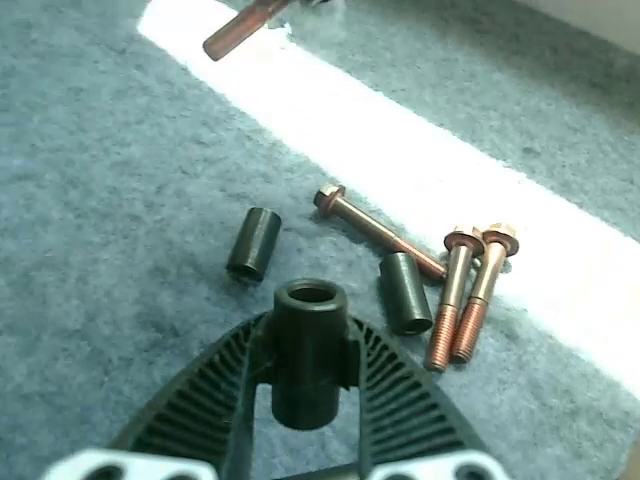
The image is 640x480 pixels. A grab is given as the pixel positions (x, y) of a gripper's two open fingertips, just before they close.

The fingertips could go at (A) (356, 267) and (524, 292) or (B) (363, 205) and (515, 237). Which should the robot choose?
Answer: A

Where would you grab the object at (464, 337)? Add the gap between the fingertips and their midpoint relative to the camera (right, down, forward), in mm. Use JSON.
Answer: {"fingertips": [[386, 352], [413, 224]], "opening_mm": 73, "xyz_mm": [33, 20, 214]}

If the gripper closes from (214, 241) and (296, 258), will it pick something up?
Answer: Yes

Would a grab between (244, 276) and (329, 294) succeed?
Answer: No

